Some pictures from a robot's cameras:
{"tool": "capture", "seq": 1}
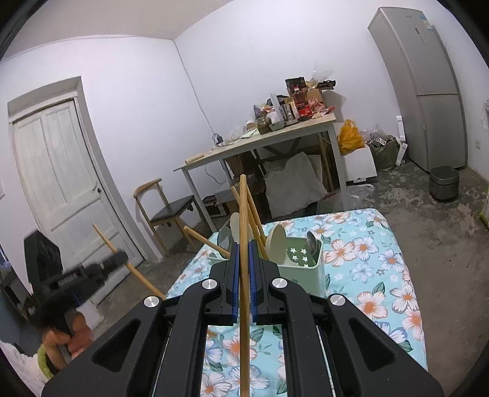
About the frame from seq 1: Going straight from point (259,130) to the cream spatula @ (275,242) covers 1.26 meters.
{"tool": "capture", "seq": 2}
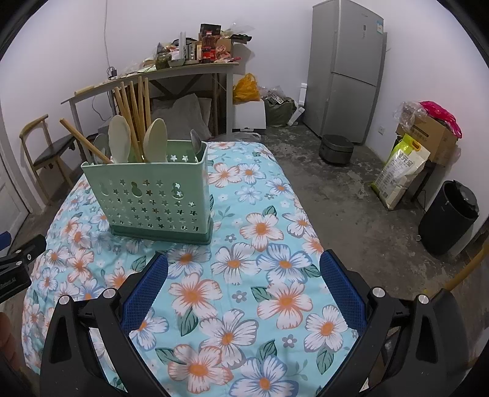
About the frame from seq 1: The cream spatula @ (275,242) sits 0.24 meters from the camera.
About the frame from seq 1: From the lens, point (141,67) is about 1.62 meters away.
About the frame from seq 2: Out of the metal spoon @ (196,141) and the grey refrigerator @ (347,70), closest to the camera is the metal spoon.
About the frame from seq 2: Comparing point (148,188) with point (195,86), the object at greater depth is point (195,86).
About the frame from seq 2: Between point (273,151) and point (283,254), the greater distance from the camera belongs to point (273,151).
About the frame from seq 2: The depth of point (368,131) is 1.74 meters.
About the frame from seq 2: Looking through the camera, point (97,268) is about 0.22 meters away.
